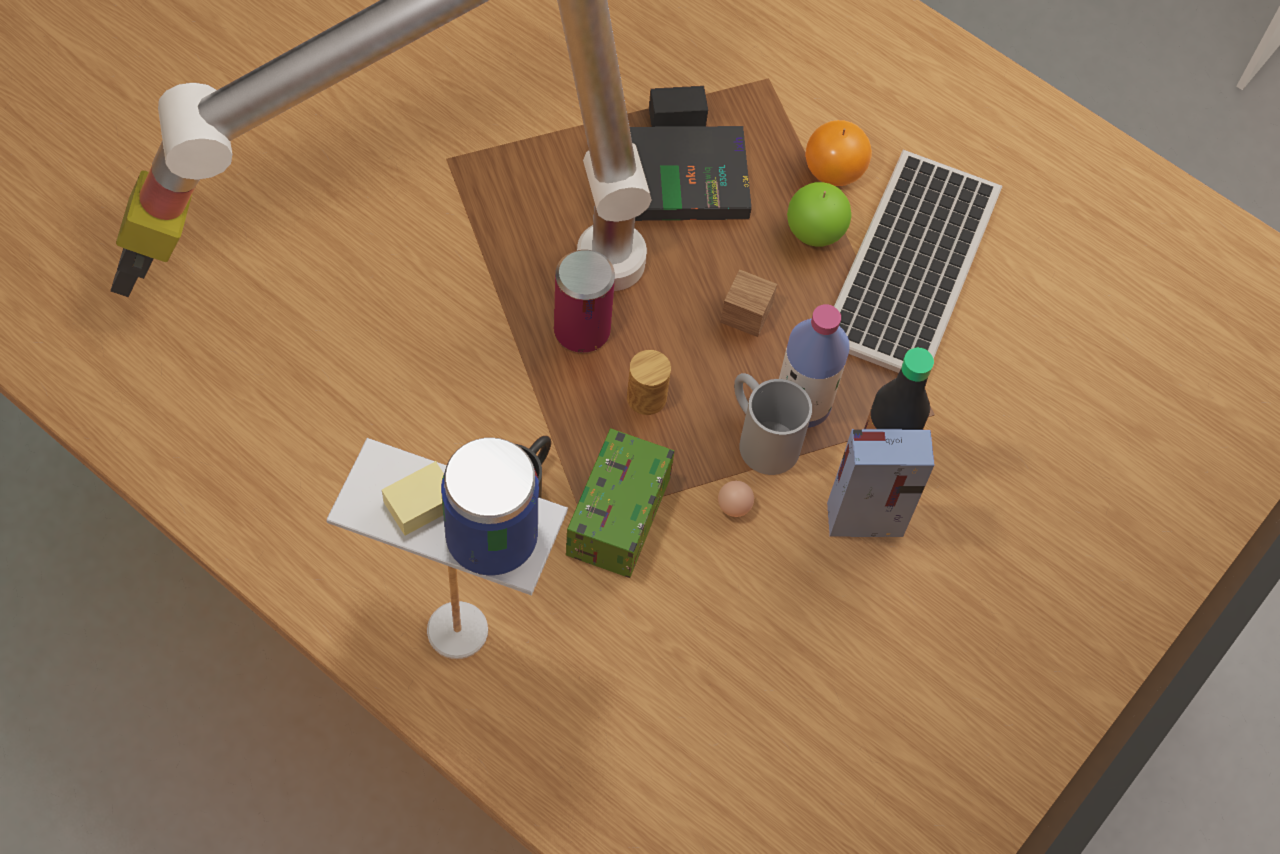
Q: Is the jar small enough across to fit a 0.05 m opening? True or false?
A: False
